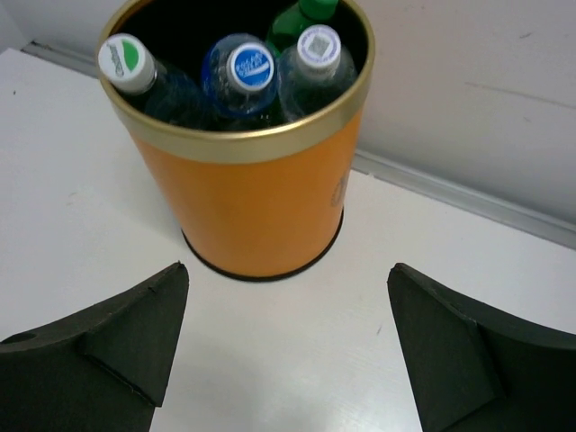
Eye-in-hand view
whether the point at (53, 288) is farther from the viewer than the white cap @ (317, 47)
yep
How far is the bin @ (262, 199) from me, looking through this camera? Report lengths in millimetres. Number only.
296
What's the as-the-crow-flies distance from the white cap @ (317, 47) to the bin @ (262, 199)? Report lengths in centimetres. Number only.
12.3
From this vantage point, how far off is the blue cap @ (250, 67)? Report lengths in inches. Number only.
9.2
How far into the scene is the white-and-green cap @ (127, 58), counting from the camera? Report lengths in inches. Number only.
9.0
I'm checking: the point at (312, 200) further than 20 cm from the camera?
yep
